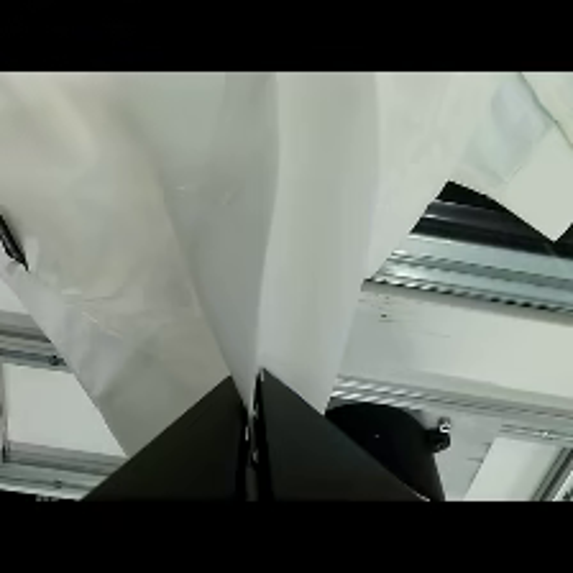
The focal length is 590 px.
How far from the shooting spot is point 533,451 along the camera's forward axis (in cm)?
47.3

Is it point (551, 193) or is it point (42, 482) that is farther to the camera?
point (42, 482)

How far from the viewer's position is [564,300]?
40.5cm

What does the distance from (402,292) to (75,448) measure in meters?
0.300

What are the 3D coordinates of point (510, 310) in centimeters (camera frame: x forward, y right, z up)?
(41.0, 18.3, 0.5)

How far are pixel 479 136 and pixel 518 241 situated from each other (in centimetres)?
7.9

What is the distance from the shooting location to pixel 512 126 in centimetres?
34.7

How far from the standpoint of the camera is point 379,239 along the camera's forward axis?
0.390 m

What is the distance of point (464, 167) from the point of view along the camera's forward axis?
36.2 cm

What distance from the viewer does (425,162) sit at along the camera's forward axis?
36.0 centimetres

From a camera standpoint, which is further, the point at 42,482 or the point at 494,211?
the point at 42,482

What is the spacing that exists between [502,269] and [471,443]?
0.153m

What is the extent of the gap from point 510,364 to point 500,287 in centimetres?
6.5

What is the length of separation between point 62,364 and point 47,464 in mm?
115

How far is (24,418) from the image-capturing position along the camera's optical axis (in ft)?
1.583

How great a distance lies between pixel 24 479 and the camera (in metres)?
0.519

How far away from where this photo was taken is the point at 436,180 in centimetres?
36.3

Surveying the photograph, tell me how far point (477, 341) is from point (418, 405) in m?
0.067

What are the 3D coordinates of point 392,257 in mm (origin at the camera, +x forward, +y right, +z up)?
(397, 97, 42)

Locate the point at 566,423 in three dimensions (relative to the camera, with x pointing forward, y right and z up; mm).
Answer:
(456, 246, -81)
